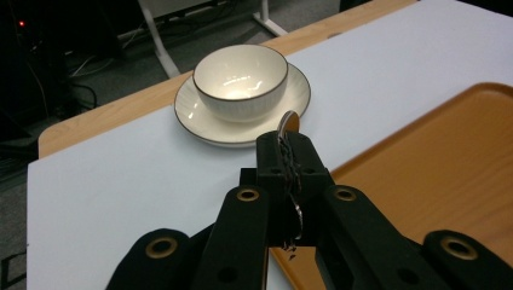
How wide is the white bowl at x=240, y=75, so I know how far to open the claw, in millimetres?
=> Around 108 millimetres, I'd say.
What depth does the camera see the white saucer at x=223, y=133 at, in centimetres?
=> That's 33.4 centimetres.
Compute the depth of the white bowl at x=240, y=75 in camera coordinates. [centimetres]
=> About 35.6 centimetres.
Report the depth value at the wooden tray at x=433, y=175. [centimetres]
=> About 27.6 centimetres from the camera.
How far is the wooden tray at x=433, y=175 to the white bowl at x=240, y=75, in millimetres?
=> Around 258 millimetres, point to point.
